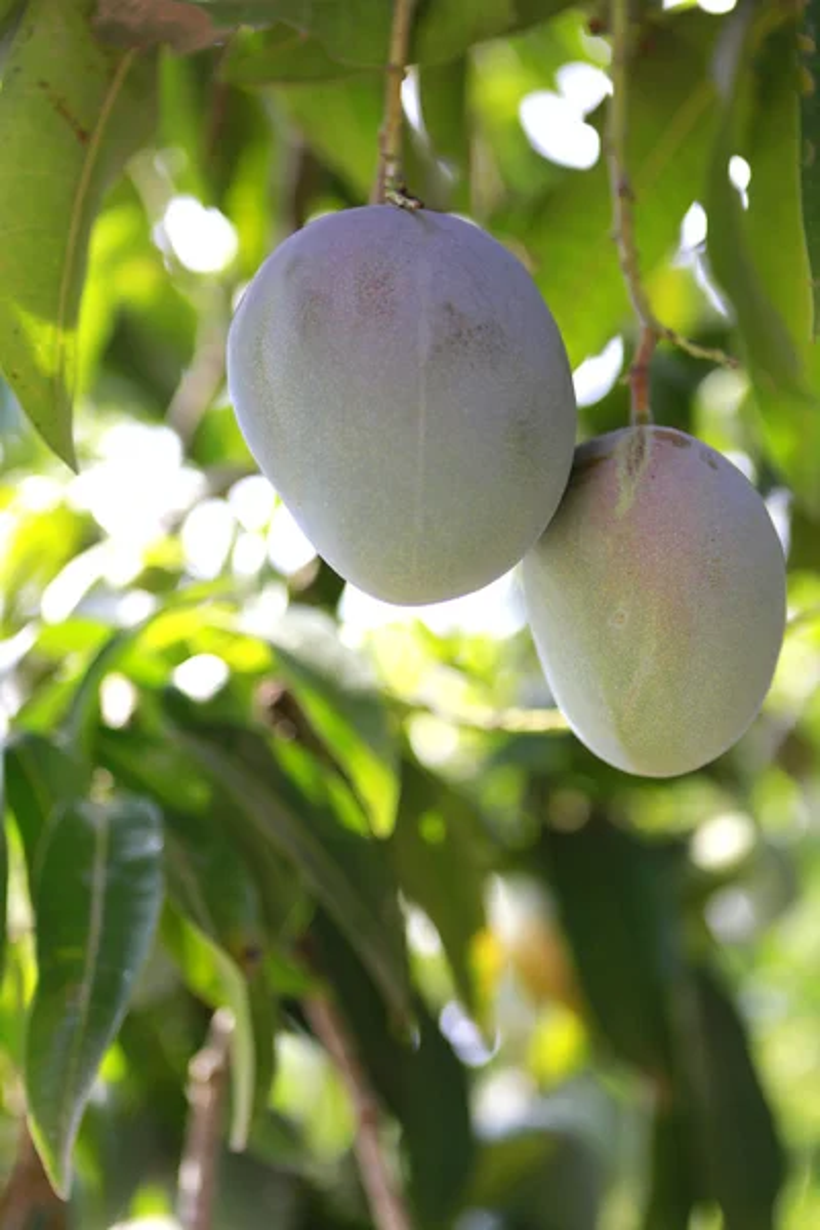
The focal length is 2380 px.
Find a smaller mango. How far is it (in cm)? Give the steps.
Position in the image: (659, 599)
Opposite edges: (650, 427), (663, 775)
Span in pixels = √((663 - 650)² + (775 - 427)²) = 348 px
True span ≈ 9.9 cm
Depth = focal length · true span / span in pixels = 2380 · 9.9 / 348 = 67.7 cm
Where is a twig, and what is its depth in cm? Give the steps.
Position in the image: (365, 1118)
Opposite edges: (322, 997), (396, 1228)
Span in pixels = √((396 - 322)² + (1228 - 997)²) = 243 px
True span ≈ 9.6 cm
Depth = focal length · true span / span in pixels = 2380 · 9.6 / 243 = 94.0 cm
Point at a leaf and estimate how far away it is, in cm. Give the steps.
Position in the image: (87, 956)
Opposite edges: (54, 1185), (119, 796)
Span in pixels = √((119 - 54)² + (1185 - 796)²) = 394 px
True span ≈ 12.3 cm
Depth = focal length · true span / span in pixels = 2380 · 12.3 / 394 = 74.3 cm
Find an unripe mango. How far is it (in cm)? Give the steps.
Position in the image: (404, 398)
Opposite edges: (335, 214), (478, 587)
Span in pixels = √((478 - 335)² + (587 - 214)²) = 399 px
True span ≈ 10.9 cm
Depth = focal length · true span / span in pixels = 2380 · 10.9 / 399 = 65.0 cm
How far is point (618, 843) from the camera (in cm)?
123.3
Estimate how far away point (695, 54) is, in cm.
91.9
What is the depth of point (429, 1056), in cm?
105.5
